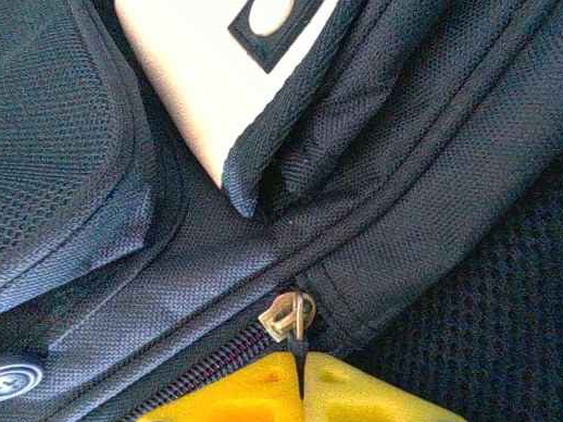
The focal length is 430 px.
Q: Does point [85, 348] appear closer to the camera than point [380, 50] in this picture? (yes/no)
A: No.
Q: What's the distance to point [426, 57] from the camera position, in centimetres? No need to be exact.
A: 9
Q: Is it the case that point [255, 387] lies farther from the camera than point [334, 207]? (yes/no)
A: No.
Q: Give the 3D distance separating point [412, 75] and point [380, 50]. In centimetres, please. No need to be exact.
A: 1
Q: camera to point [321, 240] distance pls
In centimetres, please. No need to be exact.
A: 10
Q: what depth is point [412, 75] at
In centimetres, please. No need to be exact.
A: 9
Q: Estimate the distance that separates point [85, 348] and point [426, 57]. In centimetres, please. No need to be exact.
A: 10
